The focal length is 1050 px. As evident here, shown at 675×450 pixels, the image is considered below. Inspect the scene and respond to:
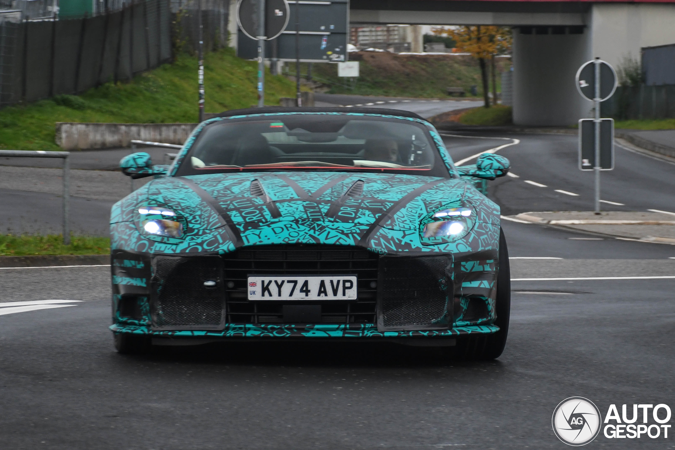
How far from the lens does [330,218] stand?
5.02 meters

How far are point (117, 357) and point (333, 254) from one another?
4.53 feet

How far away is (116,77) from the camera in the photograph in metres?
33.6

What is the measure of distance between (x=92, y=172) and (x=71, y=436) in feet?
62.4

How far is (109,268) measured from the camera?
11039 millimetres

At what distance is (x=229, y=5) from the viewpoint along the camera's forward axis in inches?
1967

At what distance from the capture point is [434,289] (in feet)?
16.6

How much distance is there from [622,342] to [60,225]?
8.80 meters

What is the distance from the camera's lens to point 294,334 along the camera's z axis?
4.96m

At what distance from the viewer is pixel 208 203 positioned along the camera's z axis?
5.27 m

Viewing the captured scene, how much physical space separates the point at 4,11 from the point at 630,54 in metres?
31.2

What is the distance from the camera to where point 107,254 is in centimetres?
1168

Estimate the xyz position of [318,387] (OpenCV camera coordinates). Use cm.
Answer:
(-9, 74, 480)

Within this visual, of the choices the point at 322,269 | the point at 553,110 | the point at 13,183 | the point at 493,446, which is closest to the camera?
the point at 493,446

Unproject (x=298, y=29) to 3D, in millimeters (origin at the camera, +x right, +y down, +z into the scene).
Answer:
(-1690, -8570, 46000)

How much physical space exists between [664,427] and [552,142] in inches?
1364

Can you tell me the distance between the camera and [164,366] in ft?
17.2

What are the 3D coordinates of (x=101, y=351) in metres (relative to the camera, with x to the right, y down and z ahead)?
(-1.27, 0.68, 5.68)

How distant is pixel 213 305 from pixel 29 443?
140 cm

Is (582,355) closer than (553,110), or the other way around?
(582,355)

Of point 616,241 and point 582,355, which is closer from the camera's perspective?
point 582,355

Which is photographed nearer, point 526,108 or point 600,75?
point 600,75

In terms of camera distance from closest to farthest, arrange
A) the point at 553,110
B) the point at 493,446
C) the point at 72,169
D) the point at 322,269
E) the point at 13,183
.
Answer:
the point at 493,446 → the point at 322,269 → the point at 13,183 → the point at 72,169 → the point at 553,110
